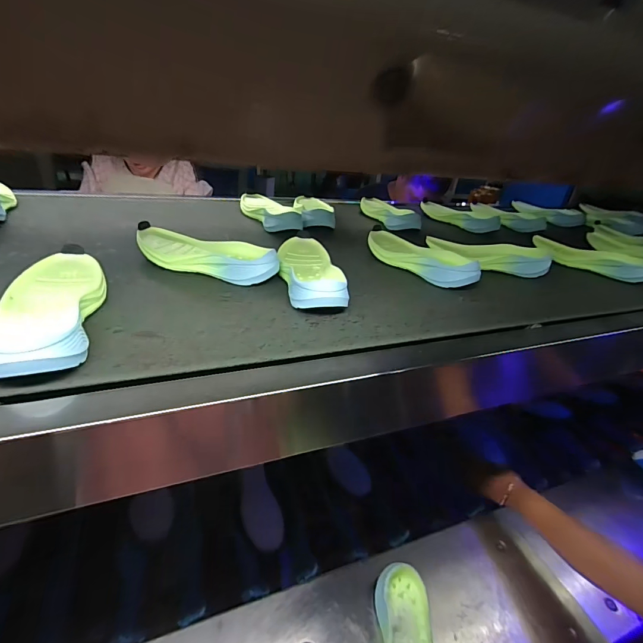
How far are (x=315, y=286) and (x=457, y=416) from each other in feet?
1.639

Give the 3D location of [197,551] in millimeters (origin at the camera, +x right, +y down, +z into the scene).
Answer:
(-223, 413, 682)

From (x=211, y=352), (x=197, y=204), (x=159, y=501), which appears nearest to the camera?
(x=211, y=352)

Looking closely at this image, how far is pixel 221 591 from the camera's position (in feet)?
2.162

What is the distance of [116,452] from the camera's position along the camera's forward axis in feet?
2.228

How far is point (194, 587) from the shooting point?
657 millimetres

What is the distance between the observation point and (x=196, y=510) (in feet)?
2.310

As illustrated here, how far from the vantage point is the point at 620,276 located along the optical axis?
0.816 metres

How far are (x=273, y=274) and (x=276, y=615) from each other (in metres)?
0.505

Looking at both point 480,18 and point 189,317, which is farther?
point 480,18

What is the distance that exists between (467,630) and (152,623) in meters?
0.495

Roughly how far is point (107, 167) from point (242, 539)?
1.315 metres

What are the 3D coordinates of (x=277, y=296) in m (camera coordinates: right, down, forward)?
(-0.064, -0.036, 0.547)

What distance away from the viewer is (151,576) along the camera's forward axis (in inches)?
24.96

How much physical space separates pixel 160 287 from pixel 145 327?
0.110 meters

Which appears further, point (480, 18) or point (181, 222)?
point (480, 18)

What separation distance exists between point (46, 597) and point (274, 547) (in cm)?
35.0

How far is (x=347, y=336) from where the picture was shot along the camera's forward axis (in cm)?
47.4

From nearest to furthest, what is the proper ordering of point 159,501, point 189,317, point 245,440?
1. point 189,317
2. point 159,501
3. point 245,440

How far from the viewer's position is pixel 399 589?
0.594m

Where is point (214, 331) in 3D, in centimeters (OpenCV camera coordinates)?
(-12.8, 1.2, 45.2)

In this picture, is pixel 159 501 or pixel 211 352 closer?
pixel 211 352

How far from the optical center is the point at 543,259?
73.6cm
